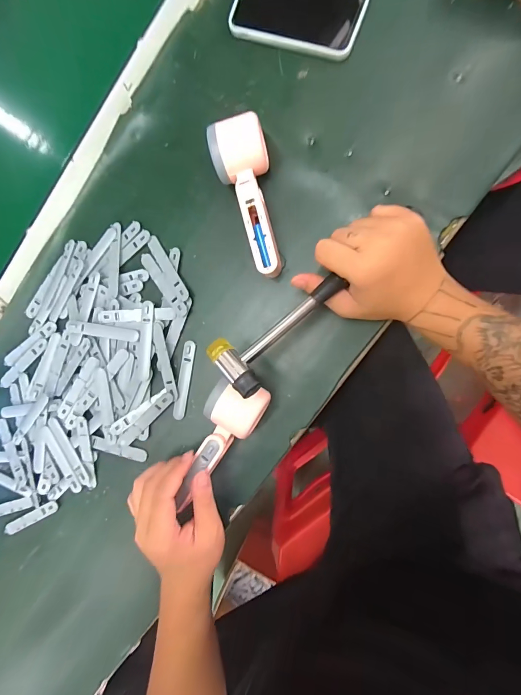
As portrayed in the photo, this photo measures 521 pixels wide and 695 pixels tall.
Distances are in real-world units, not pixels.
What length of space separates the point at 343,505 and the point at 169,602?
10.17 inches

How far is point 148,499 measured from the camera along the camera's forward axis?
1.131 feet

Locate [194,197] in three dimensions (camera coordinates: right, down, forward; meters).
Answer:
(-0.080, -0.182, 0.416)

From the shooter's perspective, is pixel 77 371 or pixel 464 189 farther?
pixel 77 371

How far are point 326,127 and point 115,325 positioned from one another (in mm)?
336

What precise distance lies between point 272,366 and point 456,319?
19.3 centimetres

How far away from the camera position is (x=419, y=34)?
36.5 cm

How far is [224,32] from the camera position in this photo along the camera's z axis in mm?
399

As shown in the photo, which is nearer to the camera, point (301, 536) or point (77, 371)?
point (77, 371)

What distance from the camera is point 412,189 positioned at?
14.36 inches

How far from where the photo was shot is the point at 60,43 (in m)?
1.328

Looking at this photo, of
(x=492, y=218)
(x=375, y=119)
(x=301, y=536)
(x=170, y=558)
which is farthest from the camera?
(x=301, y=536)

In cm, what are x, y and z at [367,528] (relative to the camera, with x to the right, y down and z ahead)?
(14.0, 23.8, 45.0)

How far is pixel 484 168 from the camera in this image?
0.349m

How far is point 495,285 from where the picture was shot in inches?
22.59

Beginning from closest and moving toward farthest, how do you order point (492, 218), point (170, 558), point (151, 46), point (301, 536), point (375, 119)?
1. point (170, 558)
2. point (375, 119)
3. point (151, 46)
4. point (492, 218)
5. point (301, 536)

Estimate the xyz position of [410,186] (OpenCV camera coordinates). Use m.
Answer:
(0.160, -0.171, 0.365)

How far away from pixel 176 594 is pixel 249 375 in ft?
0.788

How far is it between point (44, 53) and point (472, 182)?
5.586 feet

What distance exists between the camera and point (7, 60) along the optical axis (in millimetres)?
1203

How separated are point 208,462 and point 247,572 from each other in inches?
37.19

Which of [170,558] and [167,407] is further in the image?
[167,407]

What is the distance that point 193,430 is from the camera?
1.381ft
